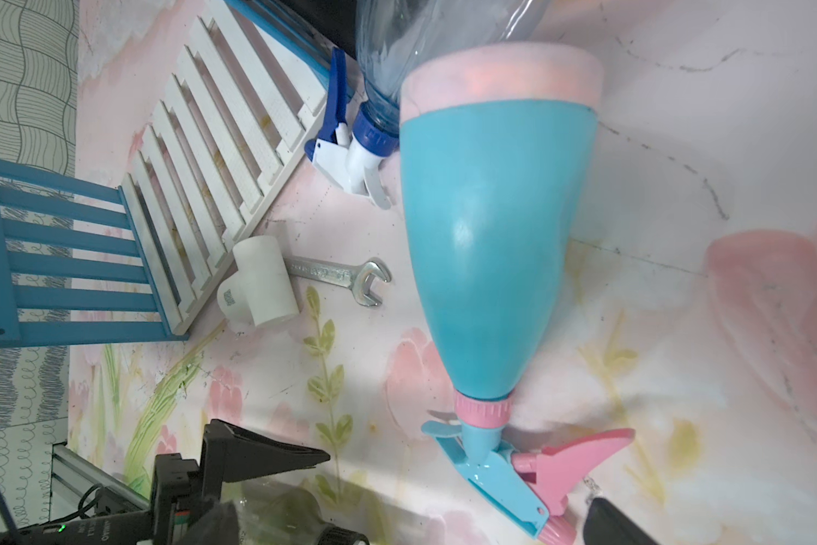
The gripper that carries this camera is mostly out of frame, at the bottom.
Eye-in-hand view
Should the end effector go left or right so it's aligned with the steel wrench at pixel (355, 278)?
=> left
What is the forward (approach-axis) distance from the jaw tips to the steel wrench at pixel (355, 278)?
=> 183 millimetres
